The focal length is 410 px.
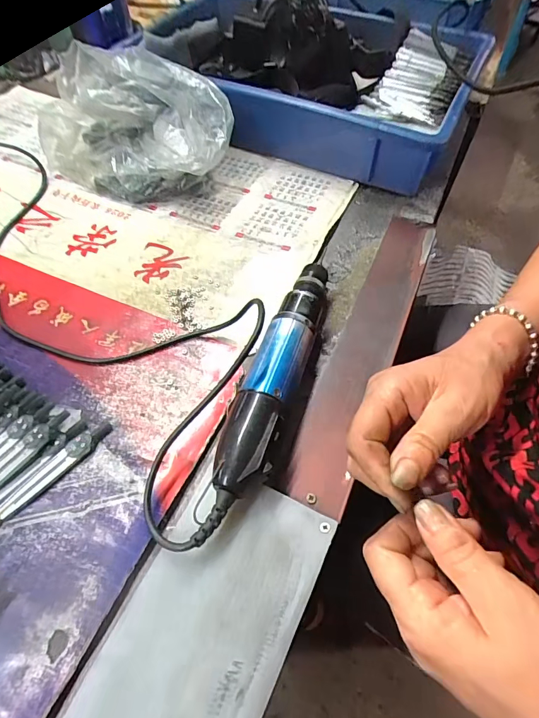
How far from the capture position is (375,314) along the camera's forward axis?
1.206ft

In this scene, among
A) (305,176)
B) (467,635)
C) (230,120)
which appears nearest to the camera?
(467,635)

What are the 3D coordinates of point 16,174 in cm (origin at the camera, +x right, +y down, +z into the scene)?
(-30.6, -22.3, 49.4)

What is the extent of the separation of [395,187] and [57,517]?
0.454 m

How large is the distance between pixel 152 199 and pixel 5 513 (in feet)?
1.087

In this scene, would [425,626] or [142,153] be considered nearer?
[425,626]

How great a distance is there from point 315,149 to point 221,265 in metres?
0.219

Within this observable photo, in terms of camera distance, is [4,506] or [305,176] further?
[305,176]

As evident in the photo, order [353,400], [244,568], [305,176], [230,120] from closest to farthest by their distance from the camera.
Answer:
[244,568], [353,400], [230,120], [305,176]

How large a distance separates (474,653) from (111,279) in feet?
1.266

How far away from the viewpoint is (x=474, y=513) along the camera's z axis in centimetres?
34.0

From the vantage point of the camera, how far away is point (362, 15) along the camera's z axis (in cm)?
56.4

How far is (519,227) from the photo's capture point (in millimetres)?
1379

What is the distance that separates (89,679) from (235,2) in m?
0.824

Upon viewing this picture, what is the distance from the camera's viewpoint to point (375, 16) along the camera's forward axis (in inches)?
21.93

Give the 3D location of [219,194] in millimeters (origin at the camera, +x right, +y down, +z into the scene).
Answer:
(-56, -187, 466)

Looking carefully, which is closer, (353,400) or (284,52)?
(353,400)

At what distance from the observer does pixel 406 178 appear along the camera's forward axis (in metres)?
0.449

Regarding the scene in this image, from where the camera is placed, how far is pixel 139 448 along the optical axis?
302mm

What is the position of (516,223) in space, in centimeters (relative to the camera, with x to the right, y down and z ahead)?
(83.7, -46.1, 138.5)

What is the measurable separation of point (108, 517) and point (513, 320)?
30.5cm

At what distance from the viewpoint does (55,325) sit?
36.7cm

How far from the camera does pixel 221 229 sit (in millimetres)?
433
